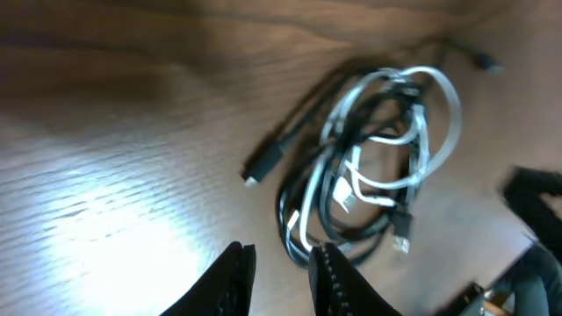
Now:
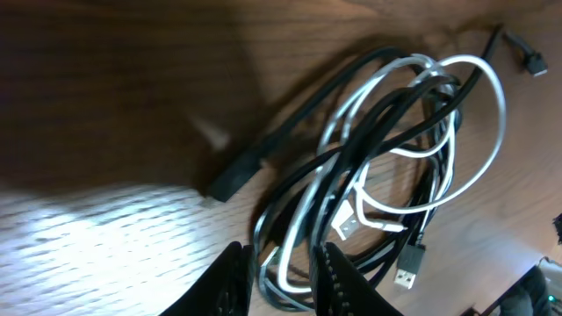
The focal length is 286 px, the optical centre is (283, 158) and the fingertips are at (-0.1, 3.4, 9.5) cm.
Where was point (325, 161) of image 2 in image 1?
[325, 148]
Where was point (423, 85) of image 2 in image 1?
[391, 90]
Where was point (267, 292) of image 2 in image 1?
[292, 251]
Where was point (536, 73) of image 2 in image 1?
[488, 69]
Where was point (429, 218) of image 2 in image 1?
[415, 191]
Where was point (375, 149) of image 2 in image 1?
[359, 139]
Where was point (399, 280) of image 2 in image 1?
[395, 246]
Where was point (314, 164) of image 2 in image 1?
[318, 153]
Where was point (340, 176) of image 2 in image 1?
[336, 158]
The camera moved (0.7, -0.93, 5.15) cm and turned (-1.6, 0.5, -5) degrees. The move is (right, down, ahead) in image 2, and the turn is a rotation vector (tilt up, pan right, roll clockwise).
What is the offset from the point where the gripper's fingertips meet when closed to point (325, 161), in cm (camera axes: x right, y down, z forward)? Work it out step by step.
Same point in image 1: (325, 148)
Lens distortion: small
With the camera's turn undone = (325, 148) rotated by (1.6, -0.5, 5) degrees = (324, 144)
Disparity in y = 144 - 161 = -17 px
Pixels from centre = 144 - 158 = -14 px
Depth = (focal length * move down - pixels from centre * move ahead) / disparity = (286 * (-0.93) - (-14) * 5.15) / (-17) = (-265.98 - (-72.1)) / (-17) = -193.88 / (-17) = 11.4 cm
Right of the camera = (x - centre x) * depth / focal length = (325 - 283) * 11.4 / 286 = 1.7 cm
Down from the camera = (y - centre y) * depth / focal length = (161 - 158) * 11.4 / 286 = 0.1 cm
Offset = (right, down, depth) - fingertips = (1.7, 0.1, 11.4) - (-0.1, 3.4, 9.5) = (1.8, -3.3, 1.9) cm
Between the fingers? no
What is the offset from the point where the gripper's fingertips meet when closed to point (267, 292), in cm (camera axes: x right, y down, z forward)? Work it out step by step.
Same point in image 1: (292, 251)
Lens distortion: small
With the camera's turn undone = (292, 251) rotated by (1.6, -0.5, 5) degrees = (282, 243)
Disparity in y = 243 - 292 = -49 px
Pixels from centre = 243 - 158 = 85 px
Depth = (focal length * move down - pixels from centre * move ahead) / disparity = (286 * (-0.93) - 85 * 5.15) / (-49) = (-265.98 - 437.75) / (-49) = -703.73 / (-49) = 14.4 cm
Right of the camera = (x - centre x) * depth / focal length = (267 - 283) * 14.4 / 286 = -0.8 cm
Down from the camera = (y - centre y) * depth / focal length = (292 - 158) * 14.4 / 286 = 6.7 cm
Offset = (right, down, depth) - fingertips = (-0.8, 6.7, 14.4) - (-0.1, 3.4, 9.5) = (-0.7, 3.3, 4.9) cm
Between the fingers? no
